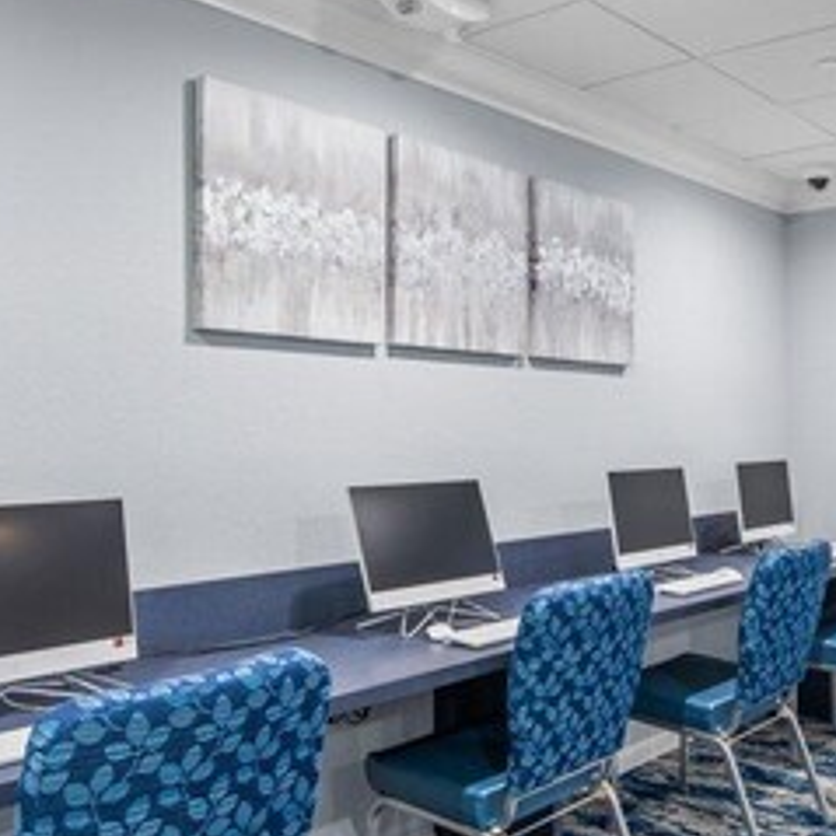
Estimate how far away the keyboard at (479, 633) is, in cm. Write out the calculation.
Endpoints: (447, 640), (519, 624)
Physical size ≈ 18.9 cm
Apparent size = √((519 − 447)² + (640 − 624)²) = 74 px
Focal length ≈ 1060 px
Depth = focal length × physical size ÷ apparent size = 1060 × 18.9 ÷ 74 = 270.7 cm
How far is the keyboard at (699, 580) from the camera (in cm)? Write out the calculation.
Endpoints: (656, 591), (742, 575)
Physical size ≈ 30.5 cm
Apparent size = √((742 − 656)² + (591 − 575)²) = 87 px
Depth = focal length × physical size ÷ apparent size = 1060 × 30.5 ÷ 87 = 371.6 cm
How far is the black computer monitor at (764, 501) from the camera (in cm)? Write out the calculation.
Endpoints: (764, 460), (764, 541)
Physical size ≈ 36.1 cm
Apparent size = 541 − 460 = 81 px
Depth = focal length × physical size ÷ apparent size = 1060 × 36.1 ÷ 81 = 472.4 cm
